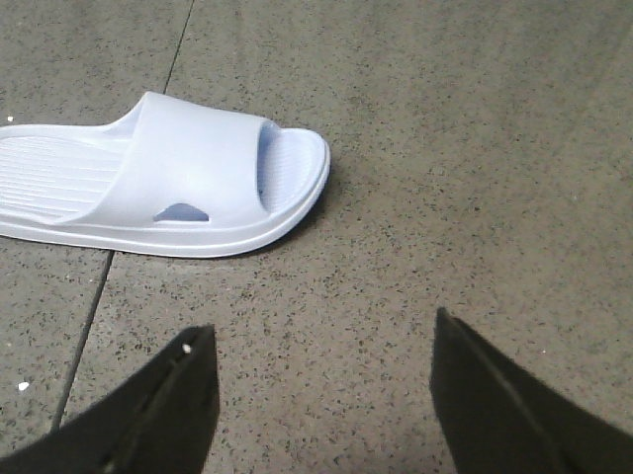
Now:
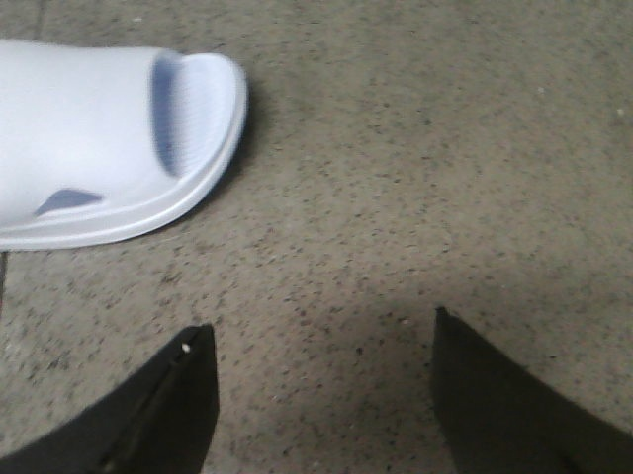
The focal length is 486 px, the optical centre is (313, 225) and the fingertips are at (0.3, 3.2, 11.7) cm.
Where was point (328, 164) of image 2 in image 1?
[390, 227]
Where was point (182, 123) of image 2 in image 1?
[275, 177]
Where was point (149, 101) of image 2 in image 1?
[255, 152]
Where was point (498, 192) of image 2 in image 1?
[539, 272]
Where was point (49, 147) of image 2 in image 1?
[178, 169]
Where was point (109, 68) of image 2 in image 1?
[228, 124]
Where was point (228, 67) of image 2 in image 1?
[316, 140]
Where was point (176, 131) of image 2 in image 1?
[270, 181]
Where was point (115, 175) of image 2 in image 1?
[221, 199]
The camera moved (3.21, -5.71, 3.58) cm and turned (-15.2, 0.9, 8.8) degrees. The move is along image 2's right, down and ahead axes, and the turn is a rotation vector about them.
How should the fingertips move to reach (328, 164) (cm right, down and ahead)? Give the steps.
Match in image 1: (390, 227)
Lens distortion: small
Without the rotation = (390, 227) rotated by (15.2, -0.9, -8.8) degrees = (374, 84)
Shift in y = 84 - 164 = -80 px
Pixels from centre = 84 - 225 = -141 px
Depth = (focal length · move down - pixels from centre · move ahead) / shift = (486 · (-5.71) - (-141) · 3.58) / (-80) = (-2775.06 - (-504.78)) / (-80) = -2270.28 / (-80) = 28.4 cm
Right of the camera = (x - centre x) · depth / focal length = (328 - 313) · 28.4 / 486 = 0.9 cm
Down from the camera = (y - centre y) · depth / focal length = (164 - 225) · 28.4 / 486 = -3.6 cm
Offset = (right, down, depth) - fingertips = (0.9, -3.6, 28.4) - (0.3, 3.2, 11.7) = (0.6, -6.8, 16.7) cm
Would the fingertips close on that exact spot? no
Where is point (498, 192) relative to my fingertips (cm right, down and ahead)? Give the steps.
Match in image 1: (539, 272)
Lens distortion: small
Without the rotation = (539, 272) rotated by (15.2, -0.9, -8.8) degrees = (529, 107)
Shift in y = 107 - 192 = -85 px
Pixels from centre = 107 - 225 = -118 px
Depth = (focal length · move down - pixels from centre · move ahead) / shift = (486 · (-5.71) - (-118) · 3.58) / (-85) = (-2775.06 - (-422.44)) / (-85) = -2352.62 / (-85) = 27.7 cm
Right of the camera = (x - centre x) · depth / focal length = (498 - 313) · 27.7 / 486 = 10.5 cm
Down from the camera = (y - centre y) · depth / focal length = (192 - 225) · 27.7 / 486 = -1.9 cm
Offset = (right, down, depth) - fingertips = (10.5, -1.9, 27.7) - (0.3, 3.2, 11.7) = (10.2, -5.1, 16.0) cm
Would the fingertips close on that exact spot? no
